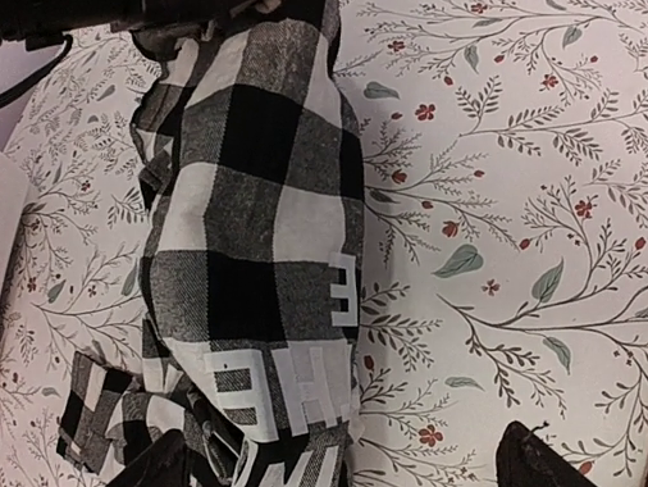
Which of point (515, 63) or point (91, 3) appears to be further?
point (515, 63)

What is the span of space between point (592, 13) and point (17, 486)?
28.86 inches

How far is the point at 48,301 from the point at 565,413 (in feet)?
1.53

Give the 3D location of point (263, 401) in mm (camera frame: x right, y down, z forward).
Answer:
(-25, 64, 169)

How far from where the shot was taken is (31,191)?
0.46m

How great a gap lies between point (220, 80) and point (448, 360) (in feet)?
0.68

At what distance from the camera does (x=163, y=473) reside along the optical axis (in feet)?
0.26

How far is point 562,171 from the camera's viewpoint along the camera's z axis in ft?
0.90

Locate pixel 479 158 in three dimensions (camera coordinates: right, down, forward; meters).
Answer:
(0.113, -0.061, 0.300)

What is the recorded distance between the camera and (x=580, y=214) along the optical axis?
0.26 m

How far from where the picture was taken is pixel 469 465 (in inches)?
9.23

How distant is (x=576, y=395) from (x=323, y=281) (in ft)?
0.57

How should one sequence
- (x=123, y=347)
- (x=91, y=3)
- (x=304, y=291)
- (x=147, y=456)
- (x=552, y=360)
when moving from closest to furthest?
(x=147, y=456), (x=91, y=3), (x=304, y=291), (x=552, y=360), (x=123, y=347)

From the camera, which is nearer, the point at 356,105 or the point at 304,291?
the point at 304,291

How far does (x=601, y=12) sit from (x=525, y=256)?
25.6 centimetres

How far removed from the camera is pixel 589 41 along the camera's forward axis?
0.986ft

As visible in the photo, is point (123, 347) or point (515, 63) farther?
point (123, 347)

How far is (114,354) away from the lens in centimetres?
34.2

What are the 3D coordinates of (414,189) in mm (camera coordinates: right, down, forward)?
(65, -39, 308)

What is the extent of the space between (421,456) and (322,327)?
0.12 m

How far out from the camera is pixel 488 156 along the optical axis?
29.7 centimetres

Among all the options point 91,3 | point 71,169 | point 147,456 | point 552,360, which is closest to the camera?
point 147,456

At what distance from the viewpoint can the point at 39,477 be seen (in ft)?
1.07
